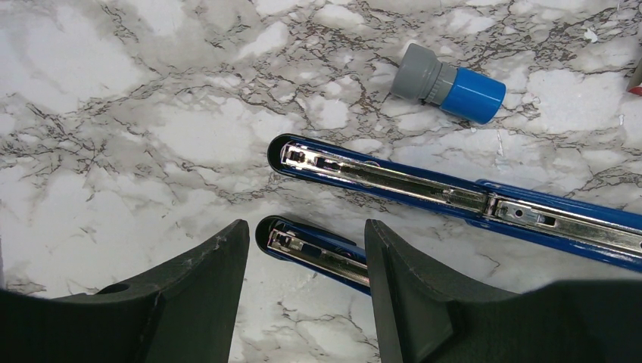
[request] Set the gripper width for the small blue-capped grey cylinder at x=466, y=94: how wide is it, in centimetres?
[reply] 2.5 cm.
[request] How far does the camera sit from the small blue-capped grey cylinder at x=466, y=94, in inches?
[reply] 7.7 in.
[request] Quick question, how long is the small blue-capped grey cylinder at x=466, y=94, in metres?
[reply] 0.064 m.
